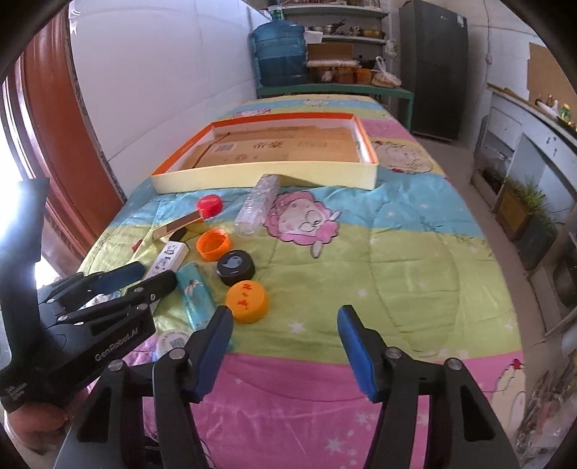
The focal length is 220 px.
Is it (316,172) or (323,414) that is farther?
(316,172)

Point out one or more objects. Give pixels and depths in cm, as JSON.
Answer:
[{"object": "quilt", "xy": [379, 260], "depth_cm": 17.1}]

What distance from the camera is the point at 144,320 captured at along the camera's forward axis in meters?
0.103

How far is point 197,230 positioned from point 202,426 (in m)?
0.177

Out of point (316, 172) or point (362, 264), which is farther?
point (316, 172)

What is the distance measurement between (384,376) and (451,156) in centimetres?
211.1

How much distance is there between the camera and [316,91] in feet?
2.950

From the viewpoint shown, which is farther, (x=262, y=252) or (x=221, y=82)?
(x=221, y=82)

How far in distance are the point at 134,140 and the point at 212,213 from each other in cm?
25.8

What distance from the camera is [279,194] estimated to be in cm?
24.3

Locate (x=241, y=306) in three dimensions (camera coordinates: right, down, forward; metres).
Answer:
(-0.030, 0.037, 0.145)

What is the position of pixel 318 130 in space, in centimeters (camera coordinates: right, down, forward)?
(6.1, -22.7, 36.5)

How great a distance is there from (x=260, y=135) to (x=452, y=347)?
423mm

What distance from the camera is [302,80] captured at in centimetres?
88.3

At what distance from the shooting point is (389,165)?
0.896 ft

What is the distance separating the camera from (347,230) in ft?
0.643

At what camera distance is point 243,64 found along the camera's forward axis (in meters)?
0.706

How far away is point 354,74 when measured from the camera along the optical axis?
83.9cm
